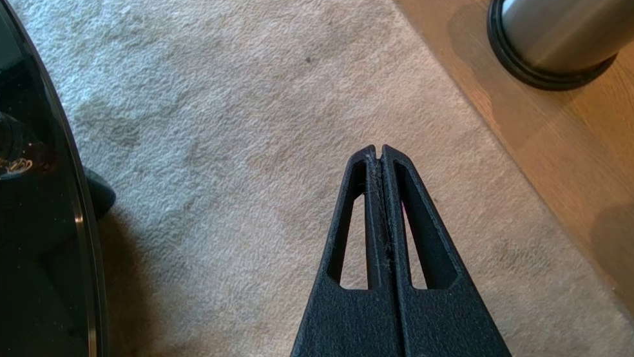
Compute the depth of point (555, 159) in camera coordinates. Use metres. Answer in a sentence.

Measured from the camera, point (555, 159) is 0.676 metres away.

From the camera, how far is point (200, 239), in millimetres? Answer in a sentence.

Along the camera's viewing axis, point (200, 239) is 678 millimetres out.

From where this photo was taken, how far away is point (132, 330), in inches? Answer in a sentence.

From where the picture was taken, point (132, 330) is about 26.0 inches away.

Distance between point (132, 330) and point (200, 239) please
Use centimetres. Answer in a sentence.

From point (132, 330) to point (200, 239) it is 17.1 centimetres.

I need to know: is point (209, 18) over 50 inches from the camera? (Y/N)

N

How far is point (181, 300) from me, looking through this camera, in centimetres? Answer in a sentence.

Point (181, 300) appears at a camera distance of 66.4 centimetres.

